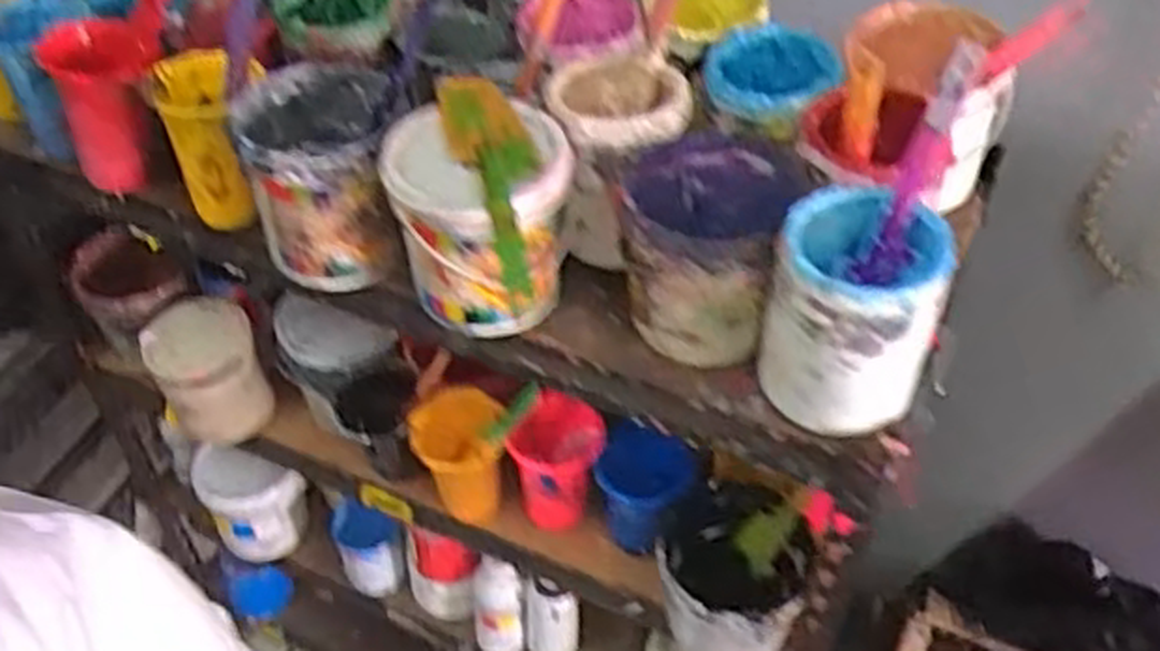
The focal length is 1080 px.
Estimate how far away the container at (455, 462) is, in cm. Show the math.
Endpoints: (462, 385), (463, 522)
Actual size ≈ 13.0 cm
Apparent size = √((463 − 462)² + (522 − 385)²) = 137 px
Depth = focal length × actual size / apparent size = 1080 × 13.0 / 137 = 102.5 cm
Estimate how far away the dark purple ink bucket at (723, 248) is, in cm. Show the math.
Endpoints: (713, 130), (713, 368)
Actual size ≈ 17.6 cm
Apparent size = 368 − 130 = 238 px
Depth = focal length × actual size / apparent size = 1080 × 17.6 / 238 = 79.9 cm
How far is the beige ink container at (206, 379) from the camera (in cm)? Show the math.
Endpoints: (183, 299), (233, 444)
Actual size ≈ 15.8 cm
Apparent size = √((233 − 183)² + (444 − 299)²) = 153 px
Depth = focal length × actual size / apparent size = 1080 × 15.8 / 153 = 111.5 cm
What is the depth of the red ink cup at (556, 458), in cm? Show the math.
Endpoints: (556, 390), (556, 530)
Actual size ≈ 13.0 cm
Apparent size = 530 − 390 = 140 px
Depth = focal length × actual size / apparent size = 1080 × 13.0 / 140 = 100.3 cm
